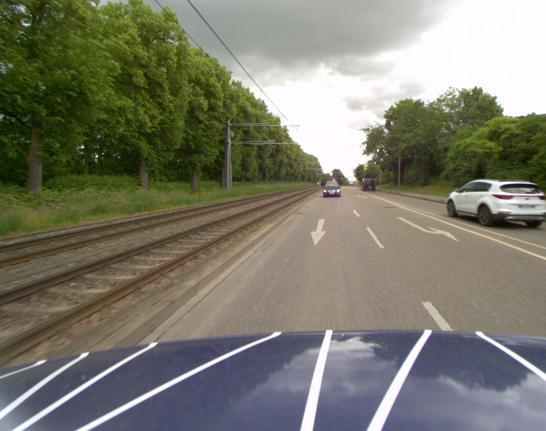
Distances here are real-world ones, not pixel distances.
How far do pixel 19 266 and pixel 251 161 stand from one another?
3787 cm

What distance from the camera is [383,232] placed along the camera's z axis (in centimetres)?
872

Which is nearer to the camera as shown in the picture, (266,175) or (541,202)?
(541,202)

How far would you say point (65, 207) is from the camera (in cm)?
1428

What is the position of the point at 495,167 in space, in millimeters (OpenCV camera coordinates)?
(16023, -3327, 18155)

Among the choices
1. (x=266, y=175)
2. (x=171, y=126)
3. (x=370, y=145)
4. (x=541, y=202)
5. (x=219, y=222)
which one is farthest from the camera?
(x=266, y=175)

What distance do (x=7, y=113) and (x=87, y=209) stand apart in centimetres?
543

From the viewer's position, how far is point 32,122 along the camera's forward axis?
1425 cm

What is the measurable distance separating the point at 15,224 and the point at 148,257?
553 cm

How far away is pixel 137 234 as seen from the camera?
36.9ft

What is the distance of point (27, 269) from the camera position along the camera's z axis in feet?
25.1

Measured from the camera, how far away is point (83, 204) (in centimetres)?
1432

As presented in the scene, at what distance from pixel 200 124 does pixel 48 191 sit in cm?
1300

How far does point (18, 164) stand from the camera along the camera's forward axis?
15.9 m

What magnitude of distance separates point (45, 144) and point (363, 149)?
48452 millimetres

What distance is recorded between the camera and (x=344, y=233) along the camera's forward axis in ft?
30.0

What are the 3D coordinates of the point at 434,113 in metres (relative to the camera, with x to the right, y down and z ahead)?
(20.74, -12.97, 33.15)

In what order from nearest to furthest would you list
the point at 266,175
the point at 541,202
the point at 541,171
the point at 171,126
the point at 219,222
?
the point at 541,202, the point at 219,222, the point at 541,171, the point at 171,126, the point at 266,175

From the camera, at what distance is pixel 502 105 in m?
36.9

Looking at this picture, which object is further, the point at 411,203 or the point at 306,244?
the point at 411,203

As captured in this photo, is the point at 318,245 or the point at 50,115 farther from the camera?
the point at 50,115

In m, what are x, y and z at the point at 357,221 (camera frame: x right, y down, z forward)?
(3.41, 0.27, 11.19)

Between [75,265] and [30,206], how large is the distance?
26.9 feet
